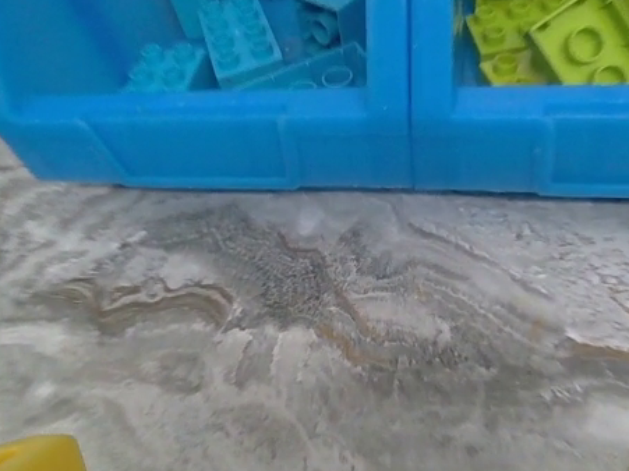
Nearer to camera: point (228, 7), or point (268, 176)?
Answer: point (268, 176)
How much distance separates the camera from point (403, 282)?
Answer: 0.194 metres
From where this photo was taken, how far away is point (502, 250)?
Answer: 0.195 metres
